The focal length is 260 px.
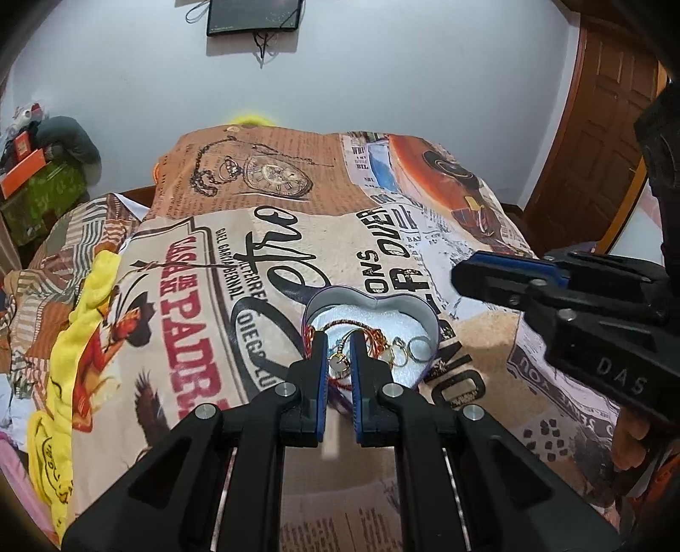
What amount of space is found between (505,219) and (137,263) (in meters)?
0.688

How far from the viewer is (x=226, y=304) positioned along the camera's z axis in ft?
0.655

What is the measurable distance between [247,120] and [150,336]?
3.956 ft

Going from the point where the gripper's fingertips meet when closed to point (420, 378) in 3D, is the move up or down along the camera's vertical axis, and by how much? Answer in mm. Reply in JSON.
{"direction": "down", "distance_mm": 37}

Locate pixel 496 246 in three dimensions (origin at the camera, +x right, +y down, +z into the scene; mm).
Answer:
(249, -43, 363)

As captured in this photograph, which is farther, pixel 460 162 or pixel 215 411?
pixel 460 162

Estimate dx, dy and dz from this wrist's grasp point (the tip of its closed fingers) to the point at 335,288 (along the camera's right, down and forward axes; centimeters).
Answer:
(-0.4, -2.3, 6.7)

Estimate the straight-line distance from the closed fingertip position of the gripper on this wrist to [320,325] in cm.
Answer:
5.5

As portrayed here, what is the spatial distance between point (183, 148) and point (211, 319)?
39.8 centimetres

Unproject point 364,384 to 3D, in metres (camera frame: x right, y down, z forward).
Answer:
(0.008, 0.038, 0.084)

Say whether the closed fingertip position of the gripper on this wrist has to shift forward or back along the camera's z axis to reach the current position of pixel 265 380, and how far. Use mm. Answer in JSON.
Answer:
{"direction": "forward", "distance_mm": 44}

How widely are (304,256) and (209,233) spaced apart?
0.454 ft

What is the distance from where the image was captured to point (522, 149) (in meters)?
1.441

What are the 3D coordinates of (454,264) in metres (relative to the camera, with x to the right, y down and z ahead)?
(0.129, -0.011, 0.277)

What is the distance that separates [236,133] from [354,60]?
87.1cm

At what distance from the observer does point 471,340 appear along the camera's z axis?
195 mm

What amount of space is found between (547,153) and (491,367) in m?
2.163

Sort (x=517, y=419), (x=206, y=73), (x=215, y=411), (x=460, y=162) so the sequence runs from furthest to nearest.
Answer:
(x=460, y=162)
(x=206, y=73)
(x=517, y=419)
(x=215, y=411)

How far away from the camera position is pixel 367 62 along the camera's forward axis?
94.4 centimetres

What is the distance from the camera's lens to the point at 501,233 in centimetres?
46.9

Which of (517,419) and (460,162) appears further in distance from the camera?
(460,162)

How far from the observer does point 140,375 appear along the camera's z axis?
0.478 feet

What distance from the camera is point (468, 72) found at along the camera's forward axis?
101.2cm

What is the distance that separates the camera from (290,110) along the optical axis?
3.473ft

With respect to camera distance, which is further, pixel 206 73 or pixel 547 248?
pixel 547 248

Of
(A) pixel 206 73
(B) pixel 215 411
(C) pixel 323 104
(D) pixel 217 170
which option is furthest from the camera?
(C) pixel 323 104

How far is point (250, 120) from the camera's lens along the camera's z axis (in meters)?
1.041
